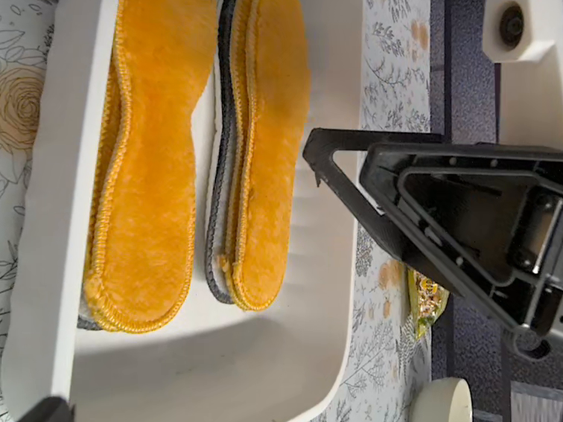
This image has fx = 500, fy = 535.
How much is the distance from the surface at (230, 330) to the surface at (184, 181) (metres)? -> 0.15 metres
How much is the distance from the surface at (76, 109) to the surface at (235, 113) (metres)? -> 0.15 metres
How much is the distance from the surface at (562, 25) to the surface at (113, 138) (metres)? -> 0.22 metres
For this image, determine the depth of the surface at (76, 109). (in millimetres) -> 212 millimetres
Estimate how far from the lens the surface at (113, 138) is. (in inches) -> 10 inches
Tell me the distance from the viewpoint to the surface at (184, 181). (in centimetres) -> 28 centimetres
